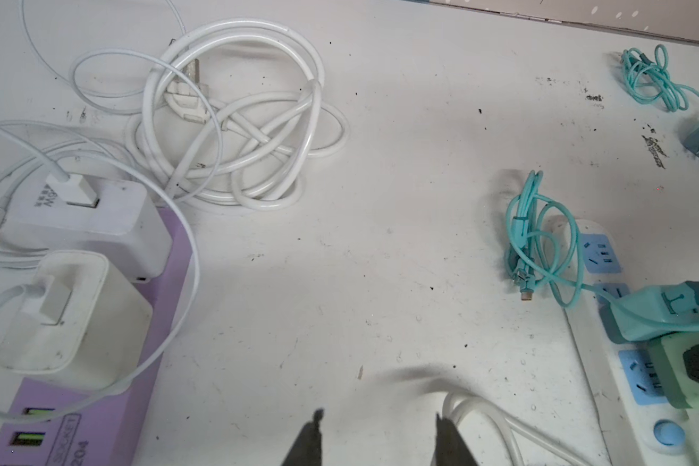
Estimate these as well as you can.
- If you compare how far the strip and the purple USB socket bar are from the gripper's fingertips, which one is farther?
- the strip
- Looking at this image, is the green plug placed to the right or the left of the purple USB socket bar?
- right
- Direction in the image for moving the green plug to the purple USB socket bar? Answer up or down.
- down
